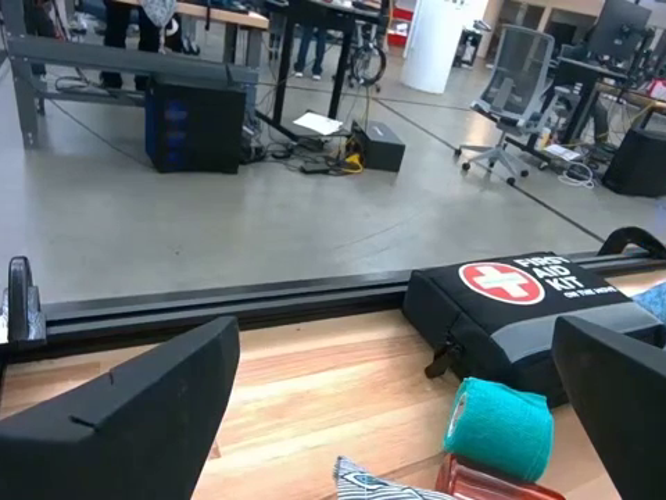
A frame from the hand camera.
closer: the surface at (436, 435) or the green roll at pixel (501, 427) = The green roll at pixel (501, 427).
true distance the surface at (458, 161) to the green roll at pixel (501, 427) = 3.82m.
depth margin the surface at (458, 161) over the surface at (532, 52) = 0.87m.
